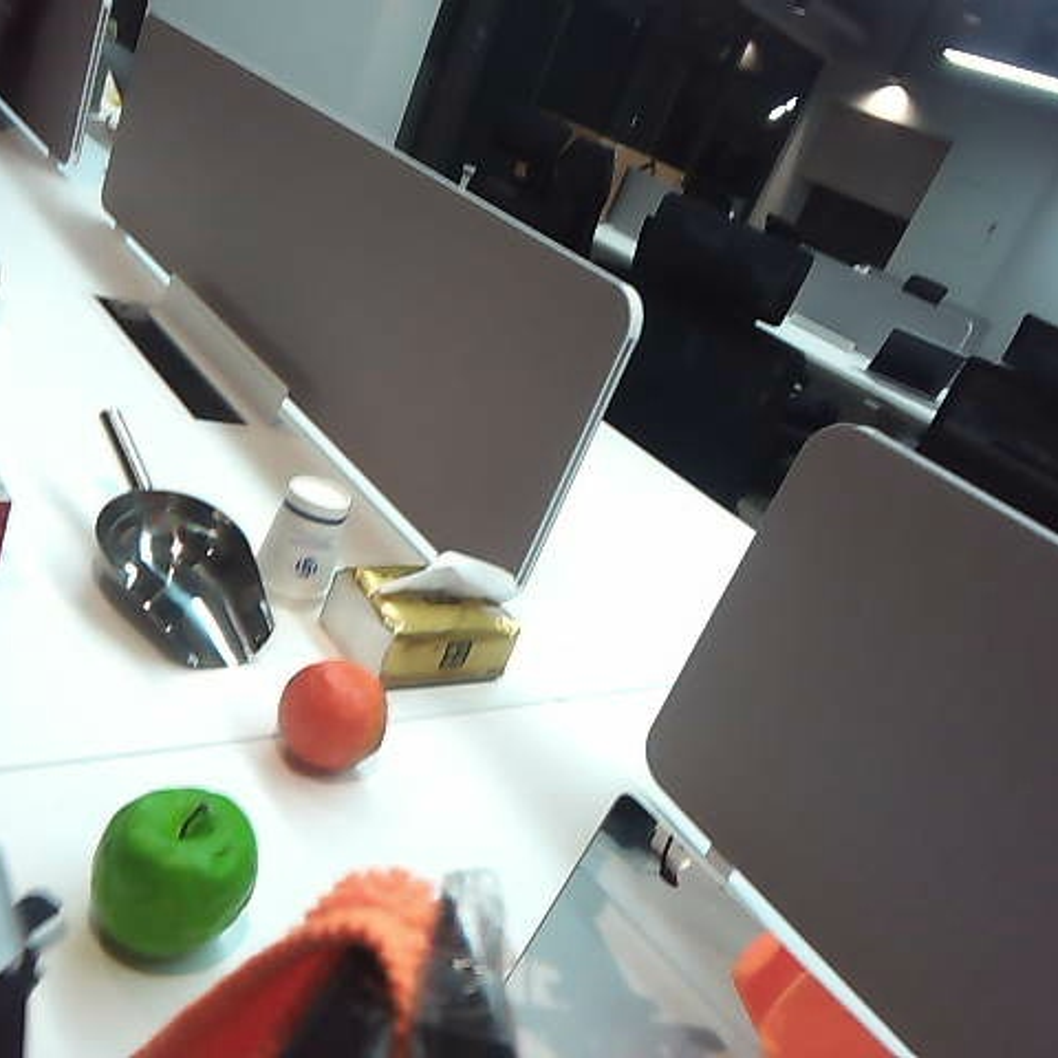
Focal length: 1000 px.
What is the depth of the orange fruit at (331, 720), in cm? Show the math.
Physical size ≈ 7.4 cm
Opposite edges: (331, 660), (331, 772)
Size in pixels = 772 - 660 = 112 px
Depth = focal length × physical size / size in pixels = 1000 × 7.4 / 112 = 66.1 cm
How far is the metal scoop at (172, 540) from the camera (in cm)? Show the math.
Physical size ≈ 10.6 cm
Opposite edges: (114, 598), (208, 505)
Size in pixels = √((208 - 114)² + (598 - 505)²) = 132 px
Depth = focal length × physical size / size in pixels = 1000 × 10.6 / 132 = 80.3 cm
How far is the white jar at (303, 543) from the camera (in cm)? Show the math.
Physical size ≈ 10.5 cm
Opposite edges: (286, 595), (325, 478)
Size in pixels = √((325 - 286)² + (595 - 478)²) = 123 px
Depth = focal length × physical size / size in pixels = 1000 × 10.5 / 123 = 85.4 cm
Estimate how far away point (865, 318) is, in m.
4.588
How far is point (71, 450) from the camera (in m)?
0.952
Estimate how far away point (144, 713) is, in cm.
66.9
